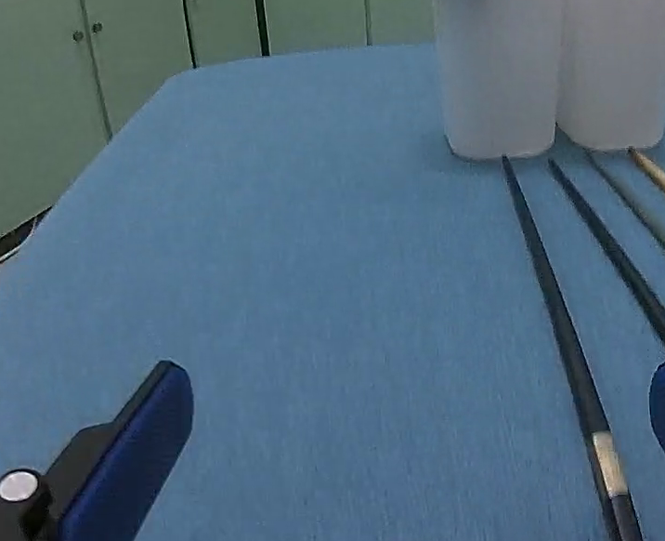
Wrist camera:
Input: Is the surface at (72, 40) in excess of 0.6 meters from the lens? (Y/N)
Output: Y.
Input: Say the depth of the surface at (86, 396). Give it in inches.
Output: ~7.8 inches.
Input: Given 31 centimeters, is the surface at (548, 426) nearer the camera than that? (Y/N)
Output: Y.
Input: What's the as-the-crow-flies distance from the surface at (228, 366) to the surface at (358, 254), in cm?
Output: ~8.3 centimeters.
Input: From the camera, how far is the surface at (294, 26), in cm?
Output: ~205.9 centimeters.
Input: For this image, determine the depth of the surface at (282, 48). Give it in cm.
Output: ~214.1 centimeters.
